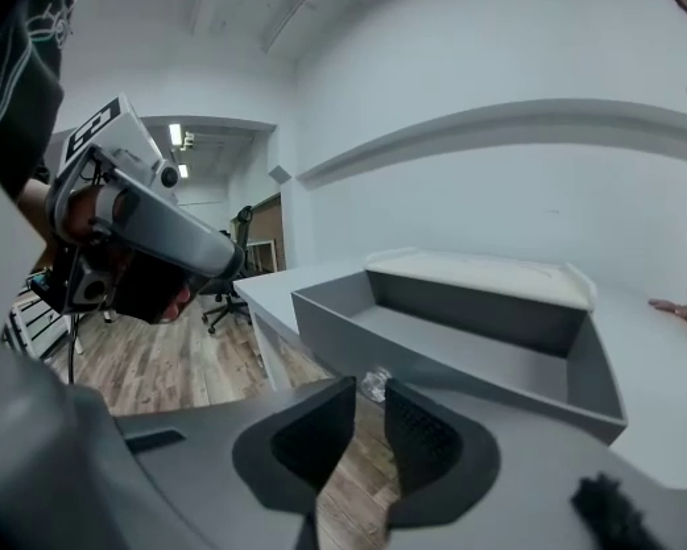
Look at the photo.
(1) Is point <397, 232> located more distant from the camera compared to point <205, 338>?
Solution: No.
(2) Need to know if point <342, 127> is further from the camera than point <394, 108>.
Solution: Yes.
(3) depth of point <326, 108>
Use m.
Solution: It's roughly 1.44 m from the lens.
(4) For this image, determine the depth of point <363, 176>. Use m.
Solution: I'd say 1.44 m.
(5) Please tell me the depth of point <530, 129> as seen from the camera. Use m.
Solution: 0.55 m or so.
